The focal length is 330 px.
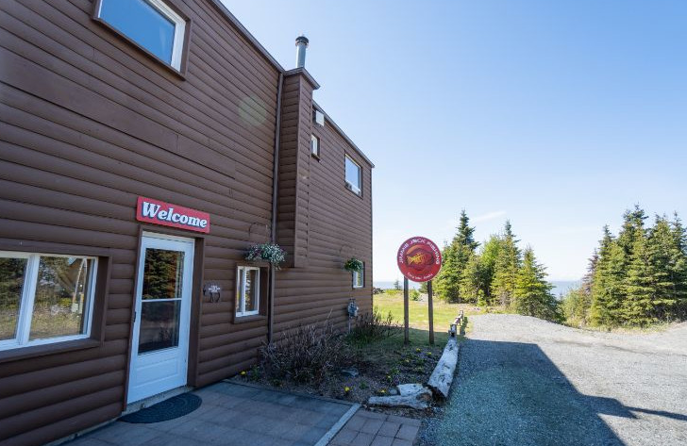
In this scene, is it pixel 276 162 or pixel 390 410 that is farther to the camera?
pixel 276 162

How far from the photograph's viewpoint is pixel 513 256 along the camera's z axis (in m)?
30.1

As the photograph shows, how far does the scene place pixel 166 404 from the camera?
439 cm

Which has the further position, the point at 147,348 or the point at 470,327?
the point at 470,327

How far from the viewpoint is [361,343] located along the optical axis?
908 cm

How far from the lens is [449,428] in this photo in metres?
4.04

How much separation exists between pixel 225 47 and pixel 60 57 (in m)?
2.98

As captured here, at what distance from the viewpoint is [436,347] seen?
8.93m

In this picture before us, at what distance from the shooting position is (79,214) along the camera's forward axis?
3574 millimetres

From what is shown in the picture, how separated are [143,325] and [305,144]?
4960 millimetres

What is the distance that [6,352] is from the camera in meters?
2.95

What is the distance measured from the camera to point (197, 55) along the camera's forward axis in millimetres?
5329

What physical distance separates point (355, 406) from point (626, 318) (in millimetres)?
29570

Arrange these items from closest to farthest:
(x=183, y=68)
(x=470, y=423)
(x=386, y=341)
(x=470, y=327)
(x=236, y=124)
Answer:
(x=470, y=423) < (x=183, y=68) < (x=236, y=124) < (x=386, y=341) < (x=470, y=327)

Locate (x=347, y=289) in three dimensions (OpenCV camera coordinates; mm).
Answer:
(137, 2266, 11027)

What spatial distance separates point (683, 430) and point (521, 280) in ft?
82.4

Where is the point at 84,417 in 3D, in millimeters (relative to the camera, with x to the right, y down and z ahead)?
(-2792, 2094, 3494)

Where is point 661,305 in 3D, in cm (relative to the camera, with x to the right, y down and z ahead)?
(2194, 567, 2273)

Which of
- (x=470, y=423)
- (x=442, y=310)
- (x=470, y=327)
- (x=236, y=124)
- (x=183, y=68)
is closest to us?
(x=470, y=423)

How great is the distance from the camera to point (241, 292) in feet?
20.6

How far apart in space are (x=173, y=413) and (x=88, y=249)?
2291 millimetres

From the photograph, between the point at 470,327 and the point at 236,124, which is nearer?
the point at 236,124

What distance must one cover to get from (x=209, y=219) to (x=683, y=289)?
30.2 m
